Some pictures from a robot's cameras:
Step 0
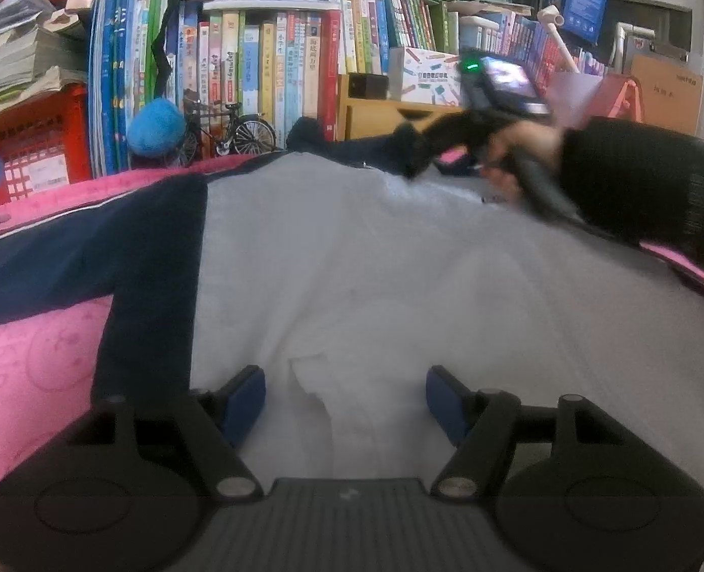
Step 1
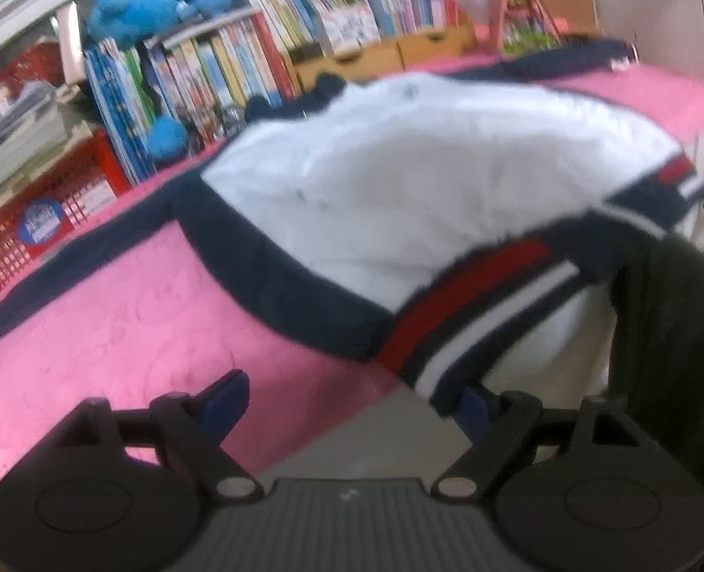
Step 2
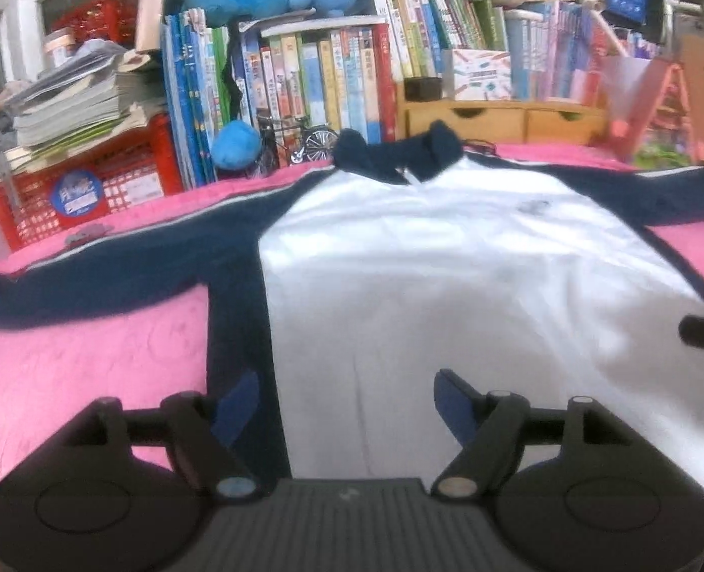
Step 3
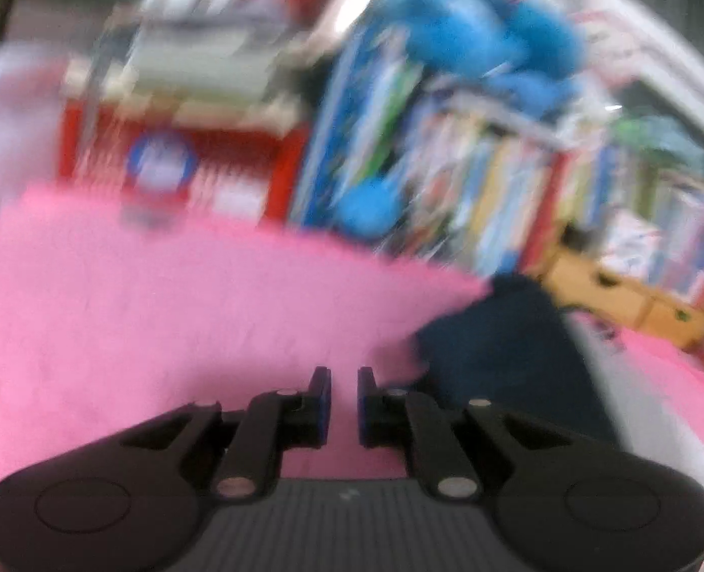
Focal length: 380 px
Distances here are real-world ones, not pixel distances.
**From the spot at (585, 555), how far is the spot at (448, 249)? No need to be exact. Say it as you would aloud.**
Forty-seven centimetres.

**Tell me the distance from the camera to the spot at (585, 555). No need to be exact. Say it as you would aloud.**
Four centimetres.

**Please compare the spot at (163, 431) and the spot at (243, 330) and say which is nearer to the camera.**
The spot at (163, 431).

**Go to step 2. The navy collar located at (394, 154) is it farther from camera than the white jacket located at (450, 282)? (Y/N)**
Y.

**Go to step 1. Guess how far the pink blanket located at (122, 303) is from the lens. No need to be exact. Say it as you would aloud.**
Twenty-six centimetres.

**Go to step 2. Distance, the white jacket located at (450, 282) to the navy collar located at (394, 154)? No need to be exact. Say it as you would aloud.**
Thirty-one centimetres.

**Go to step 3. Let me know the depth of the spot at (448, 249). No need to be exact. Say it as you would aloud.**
Forty-nine centimetres.

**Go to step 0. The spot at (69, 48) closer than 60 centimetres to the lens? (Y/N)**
Y.

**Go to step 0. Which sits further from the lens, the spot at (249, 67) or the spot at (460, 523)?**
The spot at (249, 67).

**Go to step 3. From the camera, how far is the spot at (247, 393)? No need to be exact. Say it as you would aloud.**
Twenty-one centimetres.

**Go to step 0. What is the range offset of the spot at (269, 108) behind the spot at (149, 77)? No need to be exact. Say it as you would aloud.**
Thirteen centimetres.

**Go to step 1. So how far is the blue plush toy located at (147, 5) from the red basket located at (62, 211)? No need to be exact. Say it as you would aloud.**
Thirty-nine centimetres.

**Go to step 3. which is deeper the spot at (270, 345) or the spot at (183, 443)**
The spot at (270, 345).

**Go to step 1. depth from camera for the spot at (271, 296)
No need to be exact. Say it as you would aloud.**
Twenty centimetres.

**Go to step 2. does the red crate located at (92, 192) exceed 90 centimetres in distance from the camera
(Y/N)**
N.

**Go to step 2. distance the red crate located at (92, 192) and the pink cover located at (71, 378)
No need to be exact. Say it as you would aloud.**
Thirty-seven centimetres.

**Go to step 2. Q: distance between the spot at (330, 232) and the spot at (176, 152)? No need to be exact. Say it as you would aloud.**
Thirty-one centimetres.

